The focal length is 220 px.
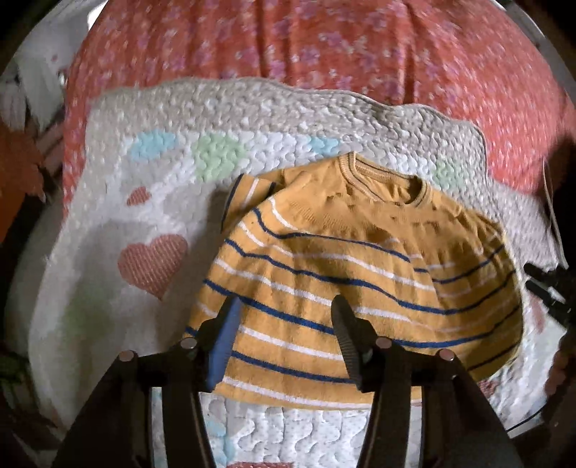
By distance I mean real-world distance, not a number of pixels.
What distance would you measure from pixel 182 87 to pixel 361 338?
0.395 m

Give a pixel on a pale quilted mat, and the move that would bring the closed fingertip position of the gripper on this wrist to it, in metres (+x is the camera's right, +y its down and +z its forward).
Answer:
(162,173), offset (-0.197, -0.143, 0.169)

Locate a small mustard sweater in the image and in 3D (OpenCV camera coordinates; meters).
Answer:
(342, 259), at (0.045, 0.015, 0.176)

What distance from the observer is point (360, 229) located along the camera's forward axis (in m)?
0.221

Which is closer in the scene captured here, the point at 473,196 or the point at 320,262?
the point at 320,262

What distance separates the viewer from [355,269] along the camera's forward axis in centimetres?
17.1

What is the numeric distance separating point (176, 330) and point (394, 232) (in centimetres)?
24.0

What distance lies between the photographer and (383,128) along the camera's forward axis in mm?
319

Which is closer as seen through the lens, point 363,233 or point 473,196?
point 363,233

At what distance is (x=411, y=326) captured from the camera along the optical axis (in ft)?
0.496

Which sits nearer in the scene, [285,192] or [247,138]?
[285,192]

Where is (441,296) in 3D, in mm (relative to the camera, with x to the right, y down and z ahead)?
(162, 57, 185)

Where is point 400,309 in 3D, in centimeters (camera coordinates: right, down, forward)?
(9.3, 5.5, 16.0)

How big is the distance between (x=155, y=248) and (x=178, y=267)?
0.147 ft

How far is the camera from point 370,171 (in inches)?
11.77

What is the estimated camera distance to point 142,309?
17.9cm

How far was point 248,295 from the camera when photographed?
0.543ft

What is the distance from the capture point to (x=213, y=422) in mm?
123

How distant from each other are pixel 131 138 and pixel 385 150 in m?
0.450
